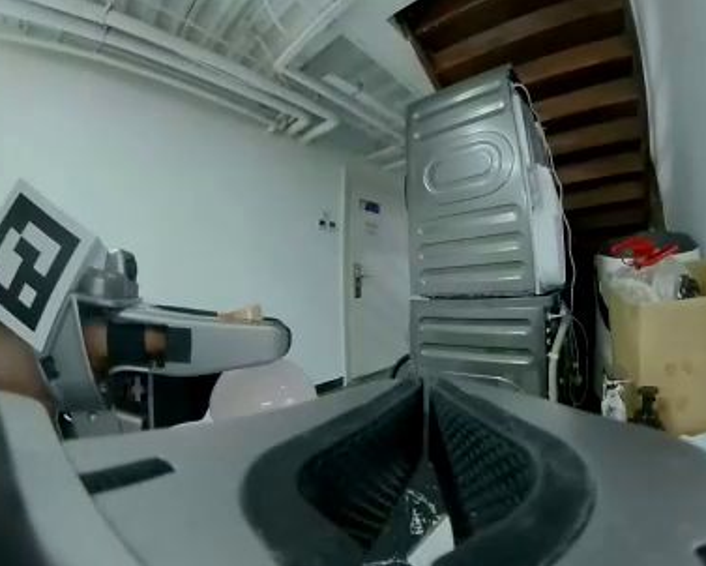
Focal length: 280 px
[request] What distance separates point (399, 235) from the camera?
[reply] ~3172mm
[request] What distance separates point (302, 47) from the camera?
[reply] ~1365mm
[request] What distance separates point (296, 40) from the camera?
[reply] ~1312mm
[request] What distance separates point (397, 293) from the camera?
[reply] ~3134mm
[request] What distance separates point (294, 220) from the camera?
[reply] ~2385mm
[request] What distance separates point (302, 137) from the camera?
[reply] ~2343mm
